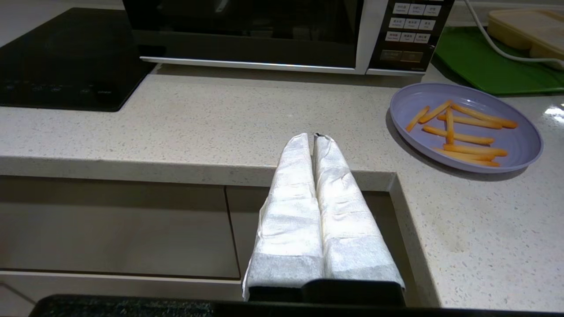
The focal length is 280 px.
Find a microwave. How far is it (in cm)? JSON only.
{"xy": [177, 32], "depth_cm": 44.3}
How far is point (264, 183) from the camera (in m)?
0.358
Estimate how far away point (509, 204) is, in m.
0.308
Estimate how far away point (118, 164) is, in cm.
35.5
